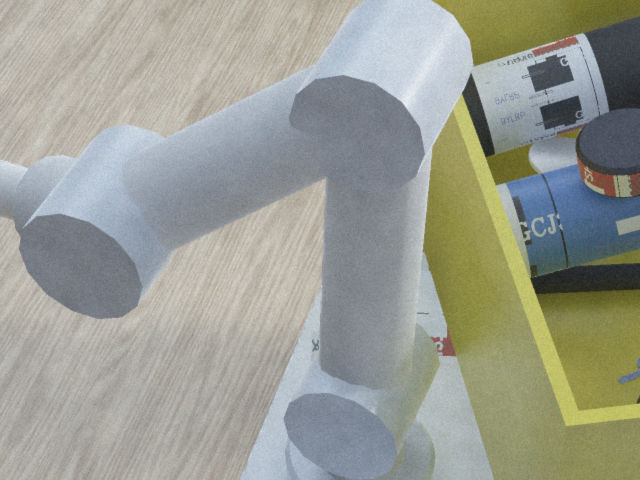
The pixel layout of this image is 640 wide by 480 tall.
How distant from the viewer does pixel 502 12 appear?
1657mm

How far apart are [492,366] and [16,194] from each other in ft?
1.378

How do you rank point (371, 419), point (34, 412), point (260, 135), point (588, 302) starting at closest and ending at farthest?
point (260, 135)
point (371, 419)
point (588, 302)
point (34, 412)

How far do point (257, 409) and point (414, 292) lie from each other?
3.986 ft

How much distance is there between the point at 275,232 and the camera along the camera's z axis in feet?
8.880

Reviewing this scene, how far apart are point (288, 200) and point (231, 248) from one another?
0.147 m

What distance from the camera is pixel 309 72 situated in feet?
3.699

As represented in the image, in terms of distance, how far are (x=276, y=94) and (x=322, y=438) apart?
1.036ft

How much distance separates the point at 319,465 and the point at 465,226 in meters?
0.244

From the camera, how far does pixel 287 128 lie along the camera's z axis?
111.7 centimetres

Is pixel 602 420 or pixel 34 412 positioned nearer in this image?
pixel 602 420

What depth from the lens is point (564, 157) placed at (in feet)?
5.337

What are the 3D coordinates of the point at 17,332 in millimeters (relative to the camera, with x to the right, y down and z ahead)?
(-456, 139, 2535)

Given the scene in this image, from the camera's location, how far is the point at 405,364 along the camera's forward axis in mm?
1290

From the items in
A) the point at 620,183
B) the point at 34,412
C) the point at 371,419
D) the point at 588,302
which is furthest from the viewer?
the point at 34,412

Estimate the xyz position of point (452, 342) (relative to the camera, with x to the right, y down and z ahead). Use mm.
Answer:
(121, 93, 1531)

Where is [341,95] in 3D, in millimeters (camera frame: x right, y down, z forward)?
(14, -93, 1083)

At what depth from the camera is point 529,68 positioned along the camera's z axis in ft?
5.265

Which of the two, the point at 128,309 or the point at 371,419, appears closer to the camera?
the point at 128,309

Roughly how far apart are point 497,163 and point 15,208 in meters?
0.646

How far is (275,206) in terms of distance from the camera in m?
2.753

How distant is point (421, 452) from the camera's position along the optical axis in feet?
4.565
